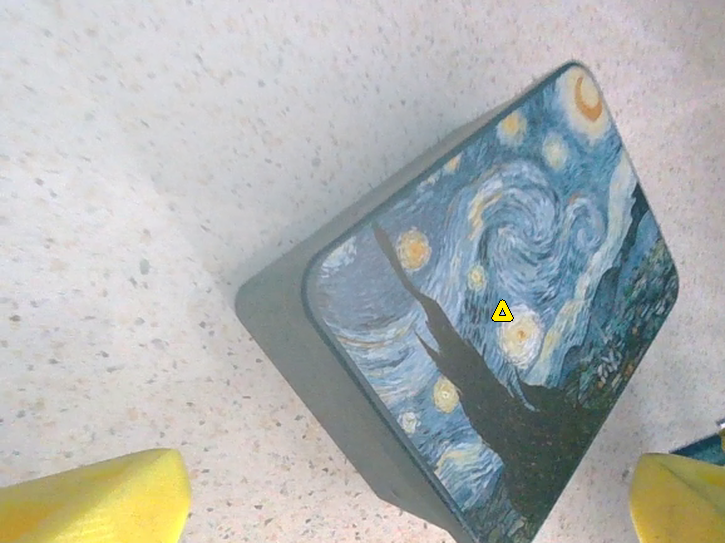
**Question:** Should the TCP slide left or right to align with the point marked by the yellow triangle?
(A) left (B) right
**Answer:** B

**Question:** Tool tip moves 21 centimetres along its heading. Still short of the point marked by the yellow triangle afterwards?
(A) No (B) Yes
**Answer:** A

